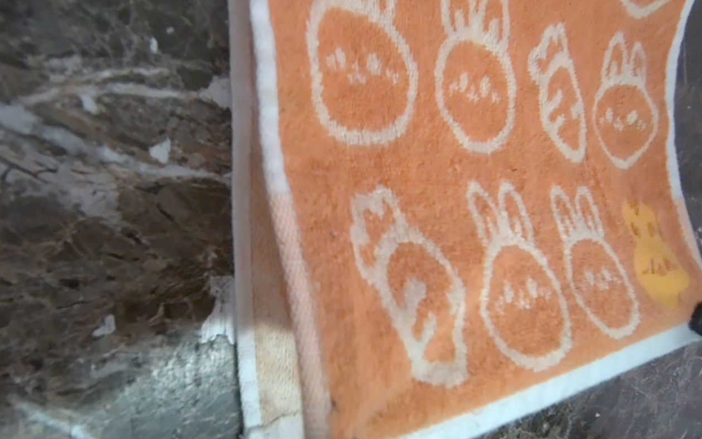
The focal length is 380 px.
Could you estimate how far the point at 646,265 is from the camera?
0.697 feet

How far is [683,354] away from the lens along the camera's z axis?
1.195 ft

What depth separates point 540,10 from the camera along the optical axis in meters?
0.181

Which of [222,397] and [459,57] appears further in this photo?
[459,57]

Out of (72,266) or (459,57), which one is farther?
(459,57)

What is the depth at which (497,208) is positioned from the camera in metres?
0.169

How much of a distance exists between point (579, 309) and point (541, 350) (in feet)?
0.125

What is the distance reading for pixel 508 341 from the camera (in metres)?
0.157

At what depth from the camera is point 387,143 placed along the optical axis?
14.2 centimetres

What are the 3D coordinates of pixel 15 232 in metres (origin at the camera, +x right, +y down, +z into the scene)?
(-0.090, 0.003, 0.095)

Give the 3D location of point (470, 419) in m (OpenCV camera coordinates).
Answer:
(0.042, 0.067, 0.133)

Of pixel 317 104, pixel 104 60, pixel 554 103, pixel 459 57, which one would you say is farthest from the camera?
pixel 554 103

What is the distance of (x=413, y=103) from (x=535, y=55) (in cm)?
7.4

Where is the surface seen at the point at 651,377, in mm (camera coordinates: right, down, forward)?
(261, 130, 336)

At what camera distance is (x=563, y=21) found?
0.625ft

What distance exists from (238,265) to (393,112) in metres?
0.077

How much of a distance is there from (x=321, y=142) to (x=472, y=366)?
9.5cm

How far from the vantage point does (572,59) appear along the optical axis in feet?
0.642

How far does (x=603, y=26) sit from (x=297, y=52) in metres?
0.173

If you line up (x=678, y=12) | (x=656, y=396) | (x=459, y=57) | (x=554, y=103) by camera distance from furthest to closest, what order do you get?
(x=656, y=396) > (x=678, y=12) > (x=554, y=103) > (x=459, y=57)

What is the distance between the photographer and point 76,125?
0.329 ft

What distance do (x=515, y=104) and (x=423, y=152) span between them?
0.057 metres

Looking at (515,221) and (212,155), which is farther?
(515,221)
